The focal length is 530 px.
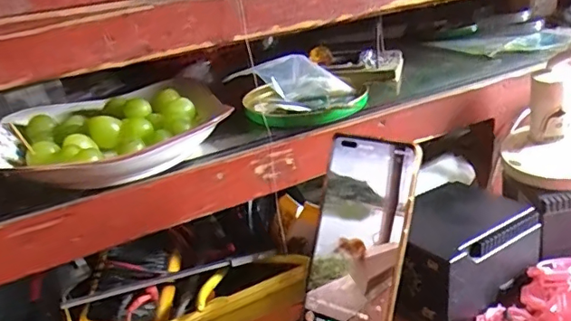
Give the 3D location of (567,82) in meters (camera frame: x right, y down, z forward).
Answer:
(0.309, -0.085, 0.556)

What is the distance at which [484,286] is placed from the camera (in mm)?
468

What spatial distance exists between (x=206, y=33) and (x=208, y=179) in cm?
12.4

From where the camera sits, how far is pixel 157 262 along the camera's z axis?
1.994ft

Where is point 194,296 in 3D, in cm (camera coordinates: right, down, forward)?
(-10.2, 15.2, 59.8)

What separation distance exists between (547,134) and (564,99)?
41 millimetres

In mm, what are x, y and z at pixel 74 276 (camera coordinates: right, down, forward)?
(-231, 128, 600)

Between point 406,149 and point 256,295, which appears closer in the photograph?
point 406,149

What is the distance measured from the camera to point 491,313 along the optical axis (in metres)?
0.47

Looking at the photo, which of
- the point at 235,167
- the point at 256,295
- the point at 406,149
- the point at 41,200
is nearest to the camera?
the point at 406,149

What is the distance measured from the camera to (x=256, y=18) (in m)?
0.47

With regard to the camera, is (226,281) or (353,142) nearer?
(353,142)

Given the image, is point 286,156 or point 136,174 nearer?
point 136,174

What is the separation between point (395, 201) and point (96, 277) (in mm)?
368

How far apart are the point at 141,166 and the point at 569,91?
455mm

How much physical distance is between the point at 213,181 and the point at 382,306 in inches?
7.18

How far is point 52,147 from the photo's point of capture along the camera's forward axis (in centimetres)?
44.6

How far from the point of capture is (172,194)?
458 mm

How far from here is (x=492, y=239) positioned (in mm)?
464

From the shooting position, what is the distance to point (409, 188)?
386 millimetres

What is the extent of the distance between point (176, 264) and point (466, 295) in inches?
13.08

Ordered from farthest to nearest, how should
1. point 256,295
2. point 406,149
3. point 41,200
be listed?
point 256,295 → point 41,200 → point 406,149

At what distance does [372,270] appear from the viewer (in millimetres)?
395
